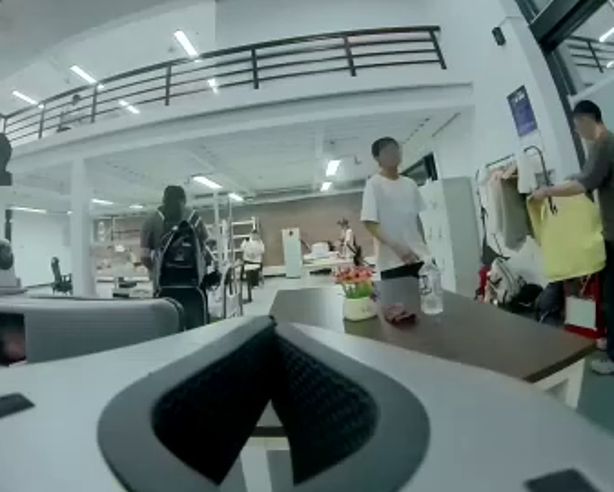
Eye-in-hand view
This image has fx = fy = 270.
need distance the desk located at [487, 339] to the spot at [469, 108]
3.35 metres

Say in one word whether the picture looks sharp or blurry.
Blurry

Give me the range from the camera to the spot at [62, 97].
3.02 metres

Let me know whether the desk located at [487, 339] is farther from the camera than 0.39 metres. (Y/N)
Y

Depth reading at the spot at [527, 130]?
2.14 metres

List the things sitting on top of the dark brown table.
Potted flowers, clear bottle, dark red item

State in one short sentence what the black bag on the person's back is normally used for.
It is used for carrying belongings.

